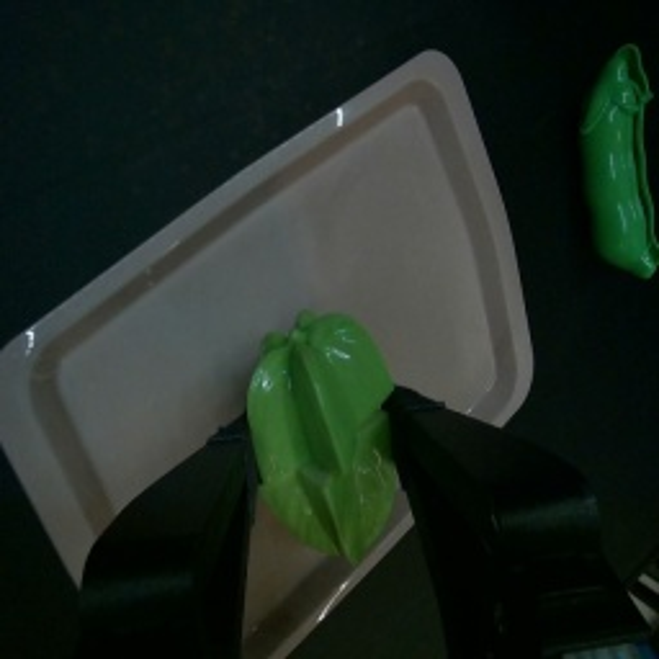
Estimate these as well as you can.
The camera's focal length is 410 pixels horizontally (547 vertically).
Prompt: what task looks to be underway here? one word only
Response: Sorting

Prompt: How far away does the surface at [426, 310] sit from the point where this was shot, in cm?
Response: 20

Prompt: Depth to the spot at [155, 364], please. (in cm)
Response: 16

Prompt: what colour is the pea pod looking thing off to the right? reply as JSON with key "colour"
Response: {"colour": "green"}

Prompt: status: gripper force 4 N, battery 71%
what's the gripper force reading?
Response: The gripper force is 4 N.

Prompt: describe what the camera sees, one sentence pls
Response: A black two-finger gripper holds a shiny green star-fruit-like object over a pale rectangular tray on a dark surface, with another green pod-shaped item off to the right.

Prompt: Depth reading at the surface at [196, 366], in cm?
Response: 16

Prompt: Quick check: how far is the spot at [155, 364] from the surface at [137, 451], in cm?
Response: 3

